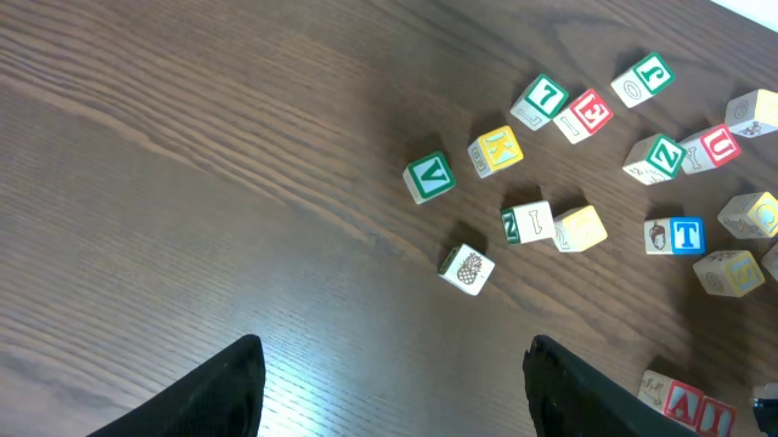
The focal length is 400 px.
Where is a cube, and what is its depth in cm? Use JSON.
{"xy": [649, 77], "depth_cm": 33.6}
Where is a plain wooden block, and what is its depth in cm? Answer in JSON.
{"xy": [727, 271], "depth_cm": 32.6}
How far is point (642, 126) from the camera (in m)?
0.36
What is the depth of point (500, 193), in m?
0.34
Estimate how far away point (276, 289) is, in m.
0.32
